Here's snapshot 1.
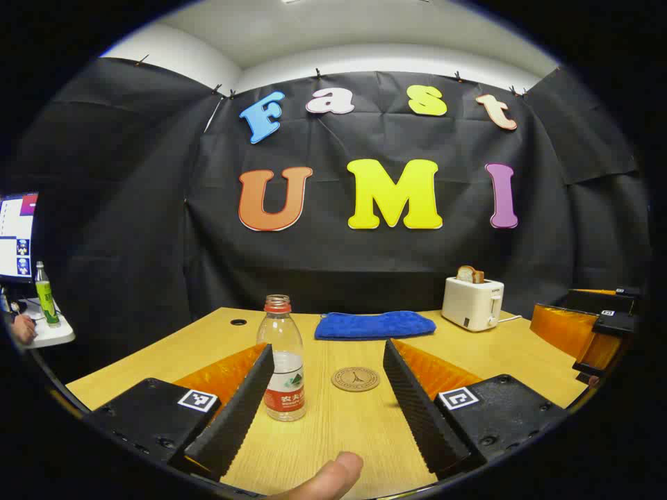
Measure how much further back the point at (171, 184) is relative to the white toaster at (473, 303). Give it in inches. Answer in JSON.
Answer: {"estimate_in": 6.3}
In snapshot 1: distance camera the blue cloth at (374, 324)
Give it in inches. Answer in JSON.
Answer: {"estimate_in": 21.1}
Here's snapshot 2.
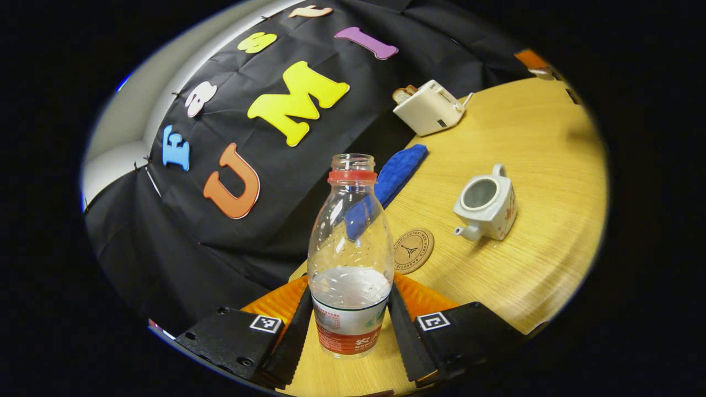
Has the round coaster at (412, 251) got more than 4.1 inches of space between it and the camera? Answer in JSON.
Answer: {"estimate": true}
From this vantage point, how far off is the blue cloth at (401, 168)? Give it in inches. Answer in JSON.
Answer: {"estimate_in": 18.3}
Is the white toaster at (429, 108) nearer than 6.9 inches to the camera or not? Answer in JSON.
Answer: {"estimate": false}
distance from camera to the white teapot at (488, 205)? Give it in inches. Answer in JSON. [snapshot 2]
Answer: {"estimate_in": 4.7}
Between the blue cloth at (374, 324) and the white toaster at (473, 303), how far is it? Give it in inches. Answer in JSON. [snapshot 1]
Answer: {"estimate_in": 11.1}
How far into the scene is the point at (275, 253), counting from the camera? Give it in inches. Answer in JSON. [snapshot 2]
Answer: {"estimate_in": 25.4}
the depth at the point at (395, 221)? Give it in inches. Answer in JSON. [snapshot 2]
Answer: {"estimate_in": 14.2}
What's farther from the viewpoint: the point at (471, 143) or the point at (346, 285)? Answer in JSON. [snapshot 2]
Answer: {"estimate": "point at (471, 143)"}
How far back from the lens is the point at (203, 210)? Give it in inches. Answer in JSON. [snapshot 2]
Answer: {"estimate_in": 22.2}
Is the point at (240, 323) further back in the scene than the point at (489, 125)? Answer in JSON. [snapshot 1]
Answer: {"estimate": false}
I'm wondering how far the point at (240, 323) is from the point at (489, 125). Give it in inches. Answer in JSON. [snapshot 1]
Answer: {"estimate_in": 54.9}
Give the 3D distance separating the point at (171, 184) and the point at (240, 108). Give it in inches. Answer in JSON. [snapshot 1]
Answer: {"estimate_in": 21.0}
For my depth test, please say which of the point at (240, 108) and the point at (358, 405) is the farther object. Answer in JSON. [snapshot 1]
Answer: {"estimate": "point at (240, 108)"}
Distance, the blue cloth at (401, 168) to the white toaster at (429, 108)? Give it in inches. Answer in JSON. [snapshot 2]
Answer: {"estimate_in": 8.5}
